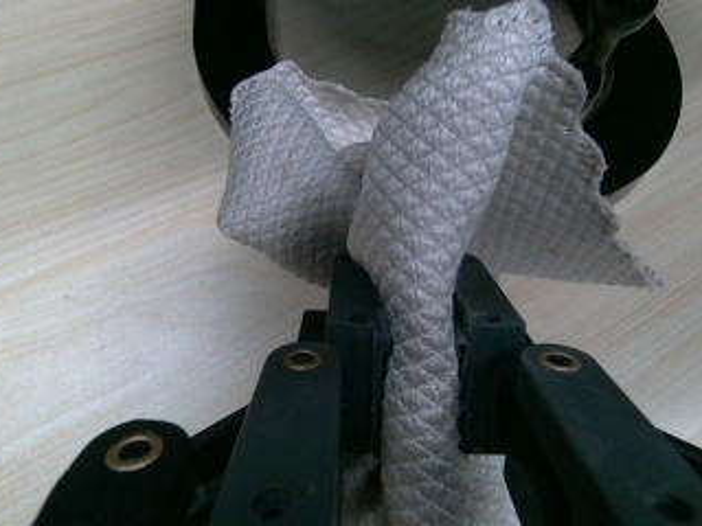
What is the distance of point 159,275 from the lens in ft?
0.64

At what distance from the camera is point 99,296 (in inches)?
7.48

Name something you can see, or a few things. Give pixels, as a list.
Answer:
- ring stand [654, 99]

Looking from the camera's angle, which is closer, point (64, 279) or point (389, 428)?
point (389, 428)

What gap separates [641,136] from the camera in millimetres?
238

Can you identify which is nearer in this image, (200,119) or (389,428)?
(389,428)

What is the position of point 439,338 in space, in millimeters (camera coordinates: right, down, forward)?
(16, 13, 83)

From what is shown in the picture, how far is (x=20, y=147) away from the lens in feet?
0.73

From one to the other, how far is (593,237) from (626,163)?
0.15 meters

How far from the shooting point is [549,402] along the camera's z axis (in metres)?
0.06

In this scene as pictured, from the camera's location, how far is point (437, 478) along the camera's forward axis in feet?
0.26

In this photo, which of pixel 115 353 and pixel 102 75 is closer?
pixel 115 353

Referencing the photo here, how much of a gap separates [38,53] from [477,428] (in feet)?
0.95

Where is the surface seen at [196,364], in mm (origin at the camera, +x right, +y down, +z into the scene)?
(-58, 38, 180)

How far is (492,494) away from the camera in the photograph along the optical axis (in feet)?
0.29

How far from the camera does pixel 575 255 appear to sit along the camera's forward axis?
0.377ft

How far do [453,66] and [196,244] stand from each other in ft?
0.49

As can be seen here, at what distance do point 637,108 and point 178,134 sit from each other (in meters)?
0.24
